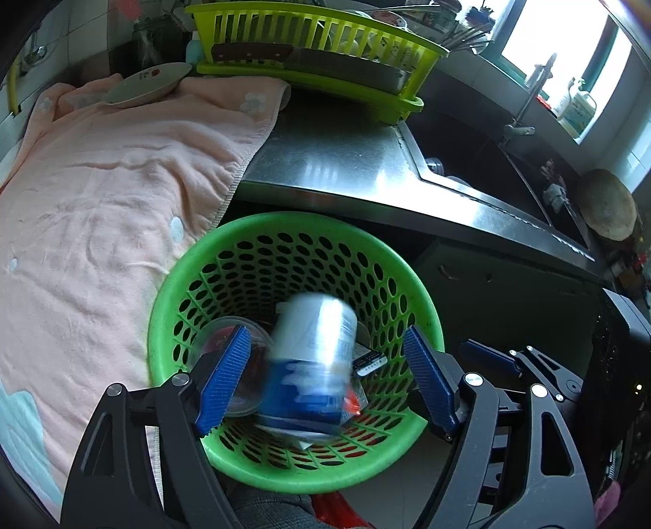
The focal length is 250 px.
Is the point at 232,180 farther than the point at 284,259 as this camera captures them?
No

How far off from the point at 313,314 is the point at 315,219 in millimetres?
116

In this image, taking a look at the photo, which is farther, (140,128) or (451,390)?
(140,128)

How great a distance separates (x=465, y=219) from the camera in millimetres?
294

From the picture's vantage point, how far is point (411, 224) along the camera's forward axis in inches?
11.37

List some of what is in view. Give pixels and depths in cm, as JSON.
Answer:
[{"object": "blurred can", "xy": [311, 362], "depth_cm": 16.0}, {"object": "worktop", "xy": [337, 163], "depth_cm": 28.4}, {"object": "shared green basket", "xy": [171, 293], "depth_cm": 18.4}]

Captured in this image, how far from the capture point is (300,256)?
0.996 feet

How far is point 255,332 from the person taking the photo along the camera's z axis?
0.665 ft

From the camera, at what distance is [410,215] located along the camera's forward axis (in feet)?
0.914

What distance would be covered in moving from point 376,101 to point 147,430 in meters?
0.497

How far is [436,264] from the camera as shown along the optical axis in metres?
0.360

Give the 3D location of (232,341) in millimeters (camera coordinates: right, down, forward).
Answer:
(-40, 33, 97)

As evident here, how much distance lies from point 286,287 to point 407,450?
0.261m

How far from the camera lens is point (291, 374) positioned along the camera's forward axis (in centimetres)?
15.4

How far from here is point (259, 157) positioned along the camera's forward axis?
0.256 meters

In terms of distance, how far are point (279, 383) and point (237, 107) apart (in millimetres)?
339

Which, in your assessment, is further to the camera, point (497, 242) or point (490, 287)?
point (490, 287)

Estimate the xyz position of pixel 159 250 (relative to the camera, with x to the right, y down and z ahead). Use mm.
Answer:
(-142, -10, 177)
